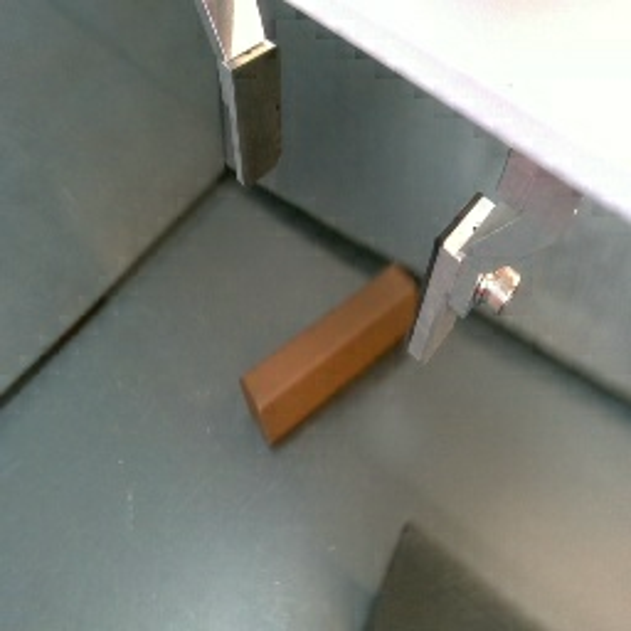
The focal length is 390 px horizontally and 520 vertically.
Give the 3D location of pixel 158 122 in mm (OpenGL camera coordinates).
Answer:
(-105, 103, -269)

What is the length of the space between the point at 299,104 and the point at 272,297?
0.108 metres

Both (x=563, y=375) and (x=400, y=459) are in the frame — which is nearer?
(x=400, y=459)

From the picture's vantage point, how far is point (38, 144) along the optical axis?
0.224 m

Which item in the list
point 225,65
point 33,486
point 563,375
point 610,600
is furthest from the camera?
point 563,375

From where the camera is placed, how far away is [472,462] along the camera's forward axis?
0.197 m

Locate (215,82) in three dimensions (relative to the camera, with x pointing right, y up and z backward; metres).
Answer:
(-0.072, 0.137, -0.298)

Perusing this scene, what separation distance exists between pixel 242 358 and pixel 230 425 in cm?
3.3

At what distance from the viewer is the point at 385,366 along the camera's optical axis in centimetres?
22.5

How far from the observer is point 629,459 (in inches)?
7.76

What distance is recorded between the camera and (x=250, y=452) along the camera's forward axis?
0.201m

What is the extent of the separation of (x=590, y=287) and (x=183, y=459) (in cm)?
22.9

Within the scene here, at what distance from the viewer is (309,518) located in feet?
0.606

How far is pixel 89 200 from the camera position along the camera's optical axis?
0.240m

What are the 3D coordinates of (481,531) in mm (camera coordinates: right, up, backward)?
(82, -76, -181)

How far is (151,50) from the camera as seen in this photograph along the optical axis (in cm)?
26.7

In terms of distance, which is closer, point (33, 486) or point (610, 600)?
point (610, 600)

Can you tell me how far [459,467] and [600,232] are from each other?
122 mm

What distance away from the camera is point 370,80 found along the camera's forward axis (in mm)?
254

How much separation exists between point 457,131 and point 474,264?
0.522 feet

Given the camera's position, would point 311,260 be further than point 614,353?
Yes

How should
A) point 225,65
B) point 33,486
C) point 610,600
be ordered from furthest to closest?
1. point 33,486
2. point 610,600
3. point 225,65
